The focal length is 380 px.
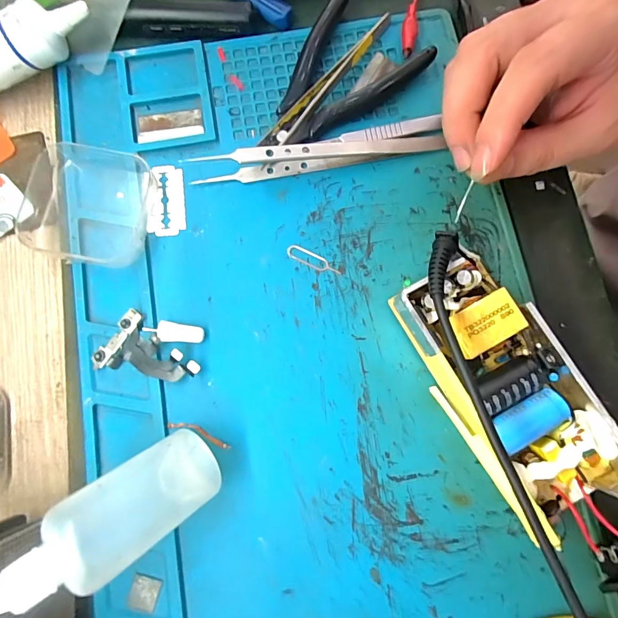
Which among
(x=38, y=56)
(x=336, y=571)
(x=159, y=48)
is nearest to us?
(x=336, y=571)

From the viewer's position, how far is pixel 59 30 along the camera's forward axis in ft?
0.690

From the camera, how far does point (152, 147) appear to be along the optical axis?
0.223 meters

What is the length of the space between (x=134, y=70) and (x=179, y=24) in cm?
3.9

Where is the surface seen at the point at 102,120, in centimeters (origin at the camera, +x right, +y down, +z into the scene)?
(-12.5, -11.4, 22.8)

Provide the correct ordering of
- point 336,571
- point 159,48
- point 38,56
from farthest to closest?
point 159,48, point 38,56, point 336,571

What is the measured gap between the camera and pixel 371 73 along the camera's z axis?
23.4cm

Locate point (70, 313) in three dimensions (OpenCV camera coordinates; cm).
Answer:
(-13.3, 0.3, 21.1)

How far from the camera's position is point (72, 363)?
204 mm

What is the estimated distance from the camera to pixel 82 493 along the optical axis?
0.492 feet

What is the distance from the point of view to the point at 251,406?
20.0 cm

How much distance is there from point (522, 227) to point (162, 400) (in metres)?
0.226

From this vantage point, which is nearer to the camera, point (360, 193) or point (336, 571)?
point (336, 571)

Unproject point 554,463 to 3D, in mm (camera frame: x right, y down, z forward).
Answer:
(115, 72, 177)

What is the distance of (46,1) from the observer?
22.6 centimetres

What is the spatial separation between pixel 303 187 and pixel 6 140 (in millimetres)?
182

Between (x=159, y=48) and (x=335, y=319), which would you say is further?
(x=159, y=48)

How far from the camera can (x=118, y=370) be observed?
0.656 feet

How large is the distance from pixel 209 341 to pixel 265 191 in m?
0.092

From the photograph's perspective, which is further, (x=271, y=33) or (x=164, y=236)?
(x=271, y=33)

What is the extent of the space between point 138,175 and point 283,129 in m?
0.087

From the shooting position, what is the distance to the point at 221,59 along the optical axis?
237 mm

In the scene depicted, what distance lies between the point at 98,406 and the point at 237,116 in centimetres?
18.4
